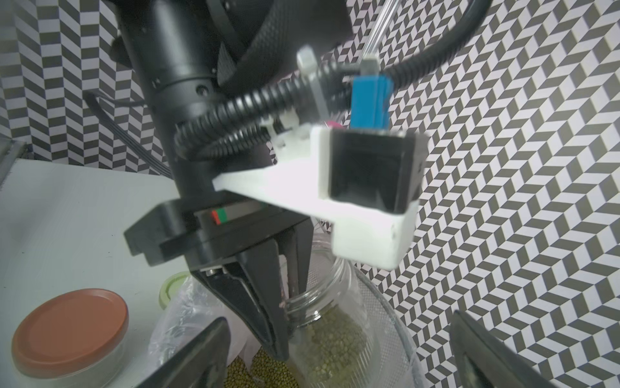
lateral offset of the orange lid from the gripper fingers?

28.7 centimetres to the left

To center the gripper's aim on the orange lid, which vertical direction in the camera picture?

down

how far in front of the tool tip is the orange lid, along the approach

approximately 9.6 centimetres

